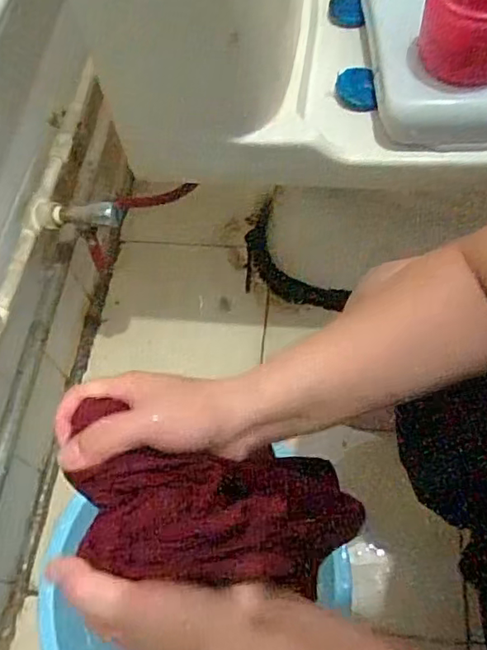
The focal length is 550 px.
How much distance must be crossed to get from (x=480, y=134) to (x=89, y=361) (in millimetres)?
724

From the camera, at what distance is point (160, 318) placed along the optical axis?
1019mm

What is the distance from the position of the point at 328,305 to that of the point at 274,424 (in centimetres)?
63.5

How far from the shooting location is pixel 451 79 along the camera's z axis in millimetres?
550

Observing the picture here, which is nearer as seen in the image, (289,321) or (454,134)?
(454,134)

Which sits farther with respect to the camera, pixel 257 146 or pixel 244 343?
pixel 244 343

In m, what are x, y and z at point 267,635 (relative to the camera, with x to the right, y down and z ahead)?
(0.012, 0.159, 0.294)

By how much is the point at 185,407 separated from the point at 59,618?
446mm

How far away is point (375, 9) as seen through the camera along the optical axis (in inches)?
27.01

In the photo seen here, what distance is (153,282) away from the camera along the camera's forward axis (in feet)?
3.443

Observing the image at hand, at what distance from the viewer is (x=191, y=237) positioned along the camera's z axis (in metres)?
1.067

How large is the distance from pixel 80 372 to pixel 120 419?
674 mm

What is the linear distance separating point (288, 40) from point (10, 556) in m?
0.810

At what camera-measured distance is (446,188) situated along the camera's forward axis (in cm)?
62.0

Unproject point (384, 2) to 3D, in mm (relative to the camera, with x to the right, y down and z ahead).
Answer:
(181, -416, 683)

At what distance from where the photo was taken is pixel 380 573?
0.761 m

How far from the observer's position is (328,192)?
0.645 m

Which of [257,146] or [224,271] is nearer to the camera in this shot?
[257,146]

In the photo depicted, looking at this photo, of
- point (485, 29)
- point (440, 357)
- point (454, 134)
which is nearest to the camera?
point (440, 357)

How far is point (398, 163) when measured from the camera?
584 mm

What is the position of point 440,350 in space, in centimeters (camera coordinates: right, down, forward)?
(13.3, 1.7, 37.1)

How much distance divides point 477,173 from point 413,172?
0.225ft

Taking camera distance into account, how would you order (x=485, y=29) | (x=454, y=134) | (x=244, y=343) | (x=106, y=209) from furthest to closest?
1. (x=244, y=343)
2. (x=106, y=209)
3. (x=454, y=134)
4. (x=485, y=29)
